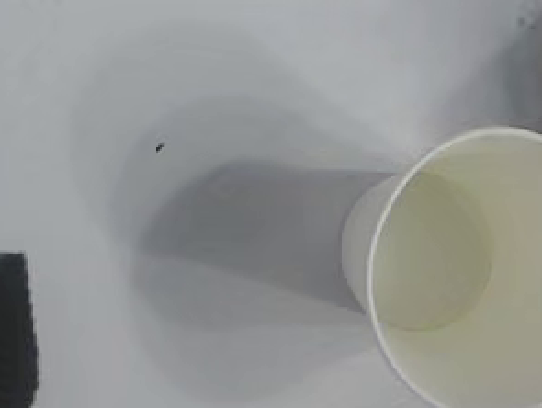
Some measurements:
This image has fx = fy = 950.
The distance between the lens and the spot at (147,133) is 0.299 meters.
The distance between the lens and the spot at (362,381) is 0.309 meters.
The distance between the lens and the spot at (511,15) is 0.315 meters.
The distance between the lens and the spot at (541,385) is 0.241 meters.
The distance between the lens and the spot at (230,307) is 0.303 meters.
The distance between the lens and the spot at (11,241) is 0.294 meters.
